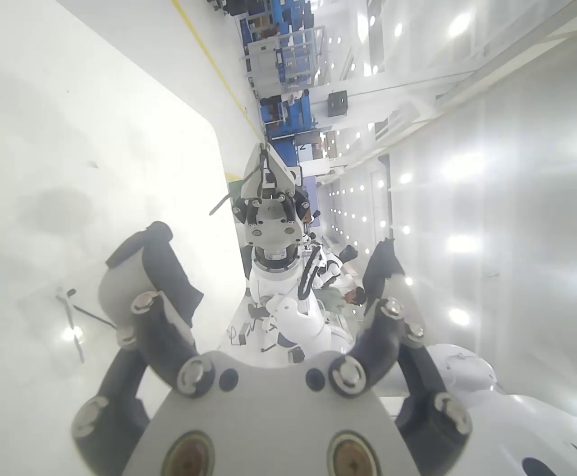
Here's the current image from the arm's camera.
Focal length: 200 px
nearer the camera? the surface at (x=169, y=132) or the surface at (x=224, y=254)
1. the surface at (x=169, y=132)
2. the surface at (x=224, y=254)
1
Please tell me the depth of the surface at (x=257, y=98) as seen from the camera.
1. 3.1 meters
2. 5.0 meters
2
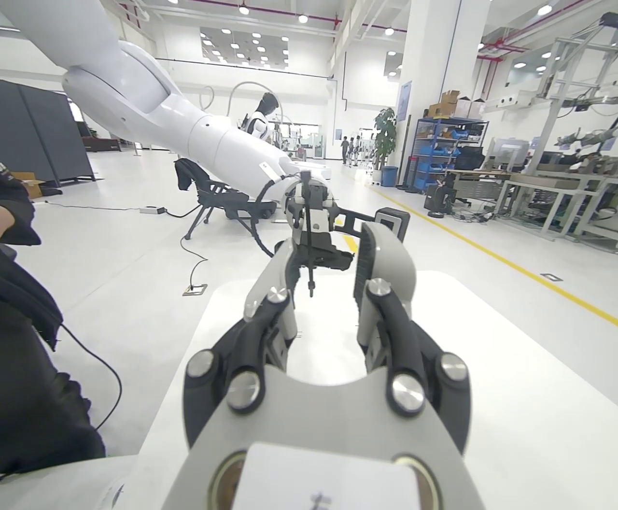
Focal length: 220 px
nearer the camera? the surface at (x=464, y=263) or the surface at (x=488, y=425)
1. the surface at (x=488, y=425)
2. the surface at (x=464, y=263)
1
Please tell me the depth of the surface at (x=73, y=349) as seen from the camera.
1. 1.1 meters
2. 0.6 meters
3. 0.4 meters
1
